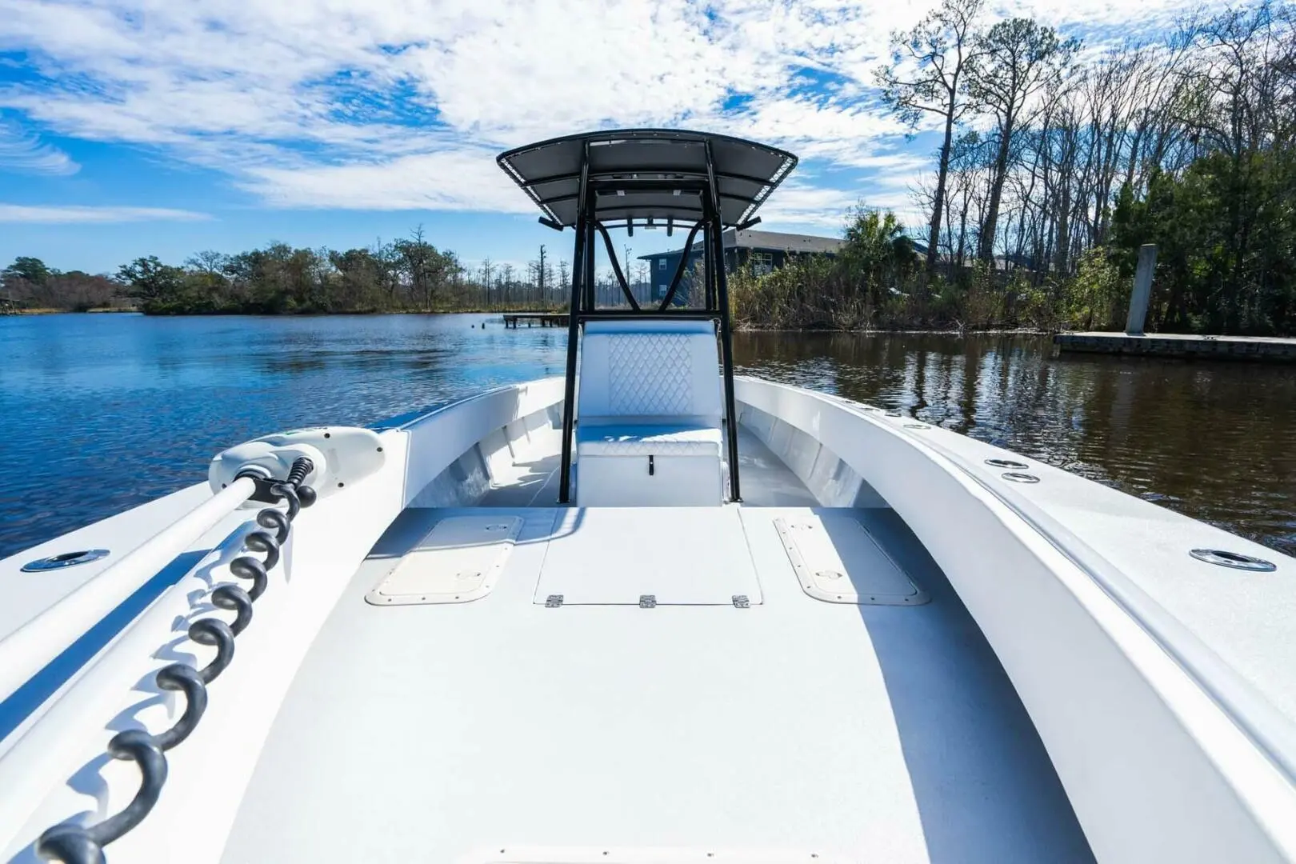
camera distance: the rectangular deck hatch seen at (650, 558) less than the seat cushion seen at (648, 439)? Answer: Yep
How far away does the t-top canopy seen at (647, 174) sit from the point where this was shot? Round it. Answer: 444 cm
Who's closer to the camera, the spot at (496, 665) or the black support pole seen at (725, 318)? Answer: The spot at (496, 665)
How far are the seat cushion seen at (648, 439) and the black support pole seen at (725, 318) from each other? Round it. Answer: 95 cm
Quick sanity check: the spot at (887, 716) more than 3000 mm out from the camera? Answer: Nope
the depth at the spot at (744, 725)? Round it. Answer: 221 cm
